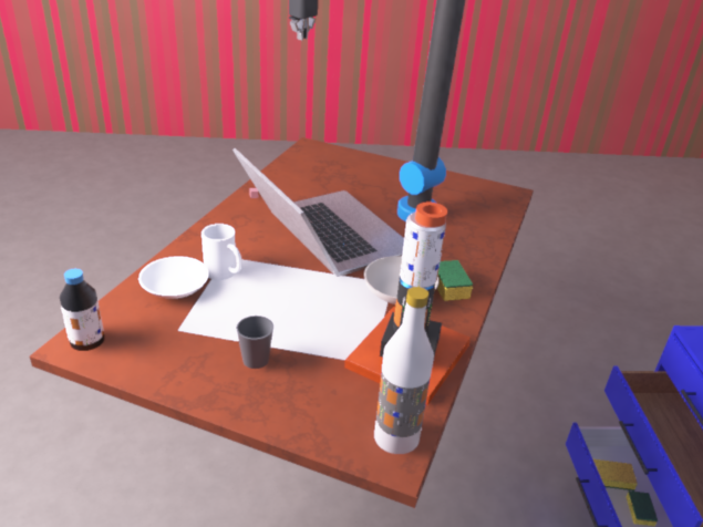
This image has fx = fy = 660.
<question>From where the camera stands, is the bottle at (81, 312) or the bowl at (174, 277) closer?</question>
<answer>the bottle</answer>
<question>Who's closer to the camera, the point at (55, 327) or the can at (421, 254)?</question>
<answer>the can at (421, 254)</answer>
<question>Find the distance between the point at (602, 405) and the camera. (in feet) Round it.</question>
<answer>8 ft</answer>
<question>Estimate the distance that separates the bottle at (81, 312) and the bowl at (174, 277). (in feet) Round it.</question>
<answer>1 ft</answer>
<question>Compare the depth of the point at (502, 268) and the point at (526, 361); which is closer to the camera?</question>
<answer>the point at (502, 268)</answer>
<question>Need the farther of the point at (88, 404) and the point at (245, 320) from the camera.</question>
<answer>the point at (88, 404)</answer>
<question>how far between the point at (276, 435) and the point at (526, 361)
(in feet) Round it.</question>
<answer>5 ft</answer>
